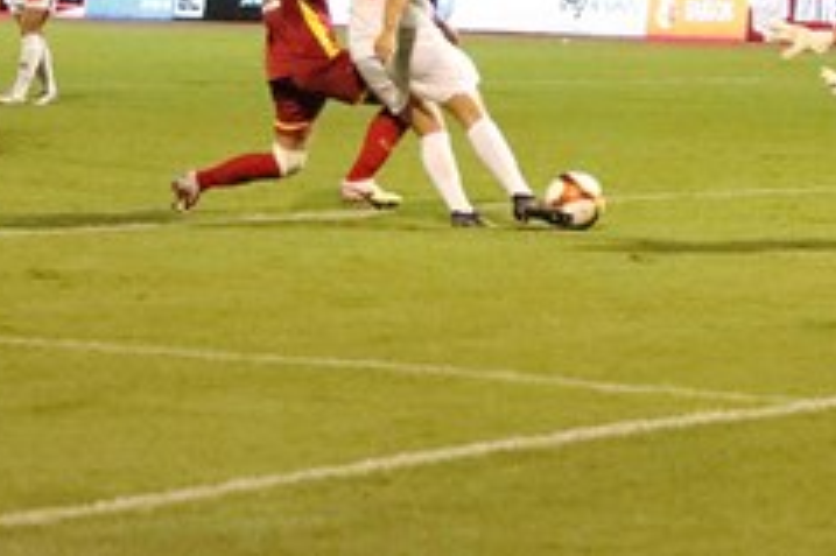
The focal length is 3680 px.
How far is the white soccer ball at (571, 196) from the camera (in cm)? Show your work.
Endpoints: (544, 200), (606, 200)
Physical size ≈ 31.1 cm
Size in the image = 606 - 544 = 62 px
Distance from the camera = focal length · physical size / size in the image = 3680 · 31.1 / 62 = 1845.9 cm
